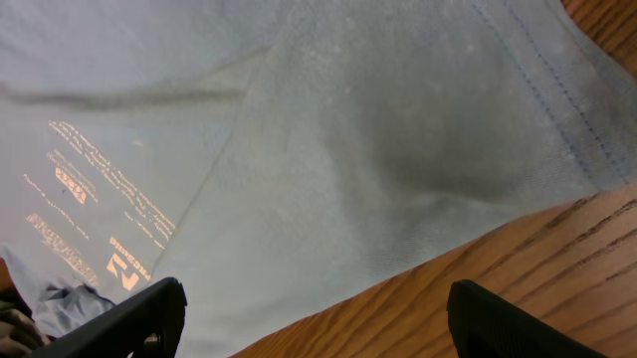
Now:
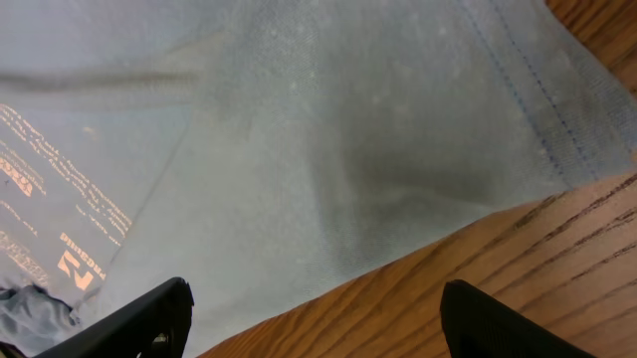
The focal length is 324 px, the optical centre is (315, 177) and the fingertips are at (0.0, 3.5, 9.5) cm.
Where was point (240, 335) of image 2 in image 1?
[276, 334]
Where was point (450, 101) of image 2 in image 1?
[478, 112]
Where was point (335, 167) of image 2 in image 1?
[368, 174]
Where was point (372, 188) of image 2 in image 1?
[403, 193]
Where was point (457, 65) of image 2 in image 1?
[485, 78]
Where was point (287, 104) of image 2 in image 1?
[323, 118]
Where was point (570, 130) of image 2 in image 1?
[598, 137]
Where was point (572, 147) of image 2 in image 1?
[601, 153]
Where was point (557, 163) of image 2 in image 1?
[586, 168]
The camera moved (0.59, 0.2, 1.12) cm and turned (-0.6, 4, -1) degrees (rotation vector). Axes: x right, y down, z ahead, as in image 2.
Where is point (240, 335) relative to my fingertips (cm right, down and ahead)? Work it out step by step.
In image 1: (276, 334)
Lens distortion: small, but the shift is too small to rely on once the turn is undone
Depth by eye ≈ 23.7 cm
Right of the camera ≈ -5.6 cm
Down from the camera ≈ 11.7 cm
Offset = (right, down, depth) − fingertips = (-5.6, 11.7, 23.7) − (0.0, 3.5, 9.5) = (-5.6, 8.2, 14.2) cm
If I closed now, would that point be between the fingertips? no
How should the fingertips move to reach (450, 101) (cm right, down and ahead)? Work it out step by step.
In image 1: (478, 112)
Lens distortion: small
Corrected for the turn = (478, 112) rotated by (0.6, -4, 1) degrees = (452, 113)
Disparity in y = 113 − 101 = 12 px
Pixels from centre = 113 − 177 = -64 px
Depth = (focal length × move down − pixels from centre × move ahead) ÷ disparity = (324 × 0.2 − (-64) × 1.12) ÷ 12 = (64.8 − (-71.68)) ÷ 12 = 136.48 ÷ 12 = 11.4 cm
Right of the camera = (x − centre x) × depth ÷ focal length = (450 − 315) × 11.4 ÷ 324 = 4.8 cm
Down from the camera = (y − centre y) × depth ÷ focal length = (101 − 177) × 11.4 ÷ 324 = -2.7 cm
Offset = (right, down, depth) − fingertips = (4.8, -2.7, 11.4) − (0.0, 3.5, 9.5) = (4.8, -6.2, 1.9) cm
If I closed now, would that point be between the fingertips? no
